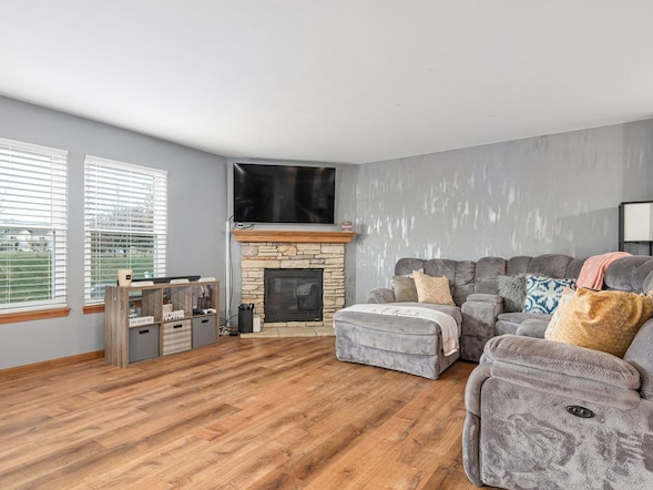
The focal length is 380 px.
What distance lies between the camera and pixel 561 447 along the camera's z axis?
5.03ft

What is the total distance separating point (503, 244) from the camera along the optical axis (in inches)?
180

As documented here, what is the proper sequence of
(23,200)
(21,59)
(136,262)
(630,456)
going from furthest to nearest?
(136,262)
(23,200)
(21,59)
(630,456)

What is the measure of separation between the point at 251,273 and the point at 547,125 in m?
3.99

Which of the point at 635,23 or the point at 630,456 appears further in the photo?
the point at 635,23

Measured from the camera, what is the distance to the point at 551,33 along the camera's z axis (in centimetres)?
226

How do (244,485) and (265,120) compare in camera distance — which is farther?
(265,120)

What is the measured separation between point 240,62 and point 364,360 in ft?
8.93

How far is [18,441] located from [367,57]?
3.14 metres

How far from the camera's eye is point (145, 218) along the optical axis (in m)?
4.45

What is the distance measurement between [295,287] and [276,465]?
143 inches

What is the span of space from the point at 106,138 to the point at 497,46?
3.74 m

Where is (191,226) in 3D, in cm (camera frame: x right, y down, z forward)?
(-173, -23, 490)

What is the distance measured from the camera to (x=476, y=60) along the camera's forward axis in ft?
8.50

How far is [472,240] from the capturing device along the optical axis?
4.79m

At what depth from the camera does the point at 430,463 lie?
1.92 m

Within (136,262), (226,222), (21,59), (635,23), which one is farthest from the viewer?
(226,222)

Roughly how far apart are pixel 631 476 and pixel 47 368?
169 inches

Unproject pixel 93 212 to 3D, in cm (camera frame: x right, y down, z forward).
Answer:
(-240, -34, 395)

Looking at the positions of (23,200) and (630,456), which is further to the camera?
(23,200)

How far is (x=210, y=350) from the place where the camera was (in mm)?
4215

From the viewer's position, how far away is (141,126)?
4075mm

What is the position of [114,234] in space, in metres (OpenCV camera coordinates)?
(-2.29, -0.11, 4.14)
